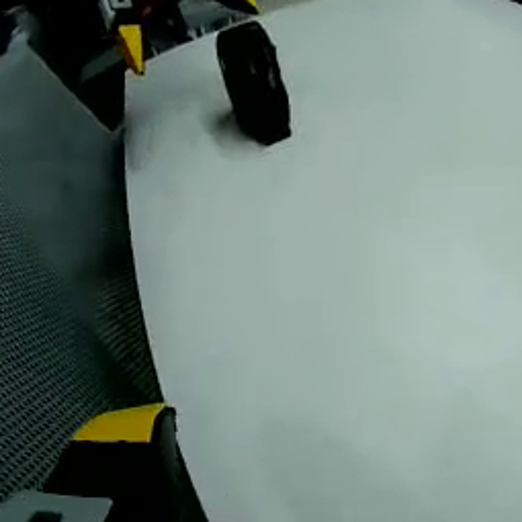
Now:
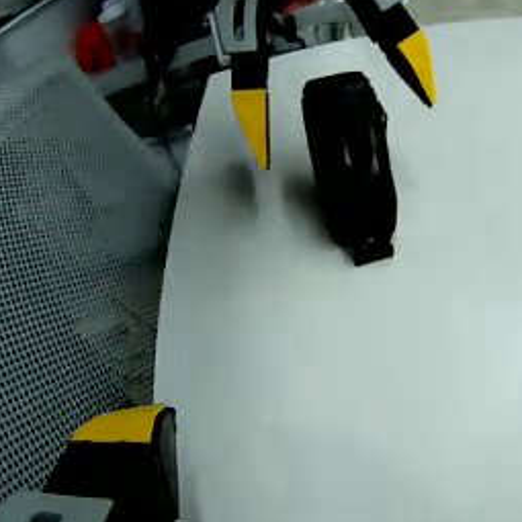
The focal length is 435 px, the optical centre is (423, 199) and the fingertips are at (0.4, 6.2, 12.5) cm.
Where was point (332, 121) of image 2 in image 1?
[240, 51]
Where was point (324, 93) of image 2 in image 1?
[232, 35]
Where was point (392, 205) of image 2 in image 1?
[286, 101]
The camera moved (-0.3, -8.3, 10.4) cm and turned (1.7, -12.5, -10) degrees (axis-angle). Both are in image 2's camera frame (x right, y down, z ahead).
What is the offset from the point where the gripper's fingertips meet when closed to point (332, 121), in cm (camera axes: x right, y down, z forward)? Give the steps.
Same point in image 1: (240, 51)
Lens distortion: too large to triangulate
Estimated depth ≈ 24.2 cm
Right of the camera ≈ -5.2 cm
Down from the camera ≈ -4.4 cm
From the fingertips = (right, down, depth) − fingertips = (-5.2, -4.4, 24.2) − (0.4, 6.2, 12.5) = (-5.6, -10.6, 11.7) cm
Between the fingers? no
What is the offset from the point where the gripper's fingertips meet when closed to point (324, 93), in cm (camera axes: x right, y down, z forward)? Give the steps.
Same point in image 1: (232, 35)
Lens distortion: too large to triangulate
Estimated depth ≈ 24.9 cm
Right of the camera ≈ -5.9 cm
Down from the camera ≈ -6.3 cm
From the fingertips = (right, down, depth) − fingertips = (-5.9, -6.3, 24.9) − (0.4, 6.2, 12.5) = (-6.3, -12.5, 12.4) cm
Between the fingers? no
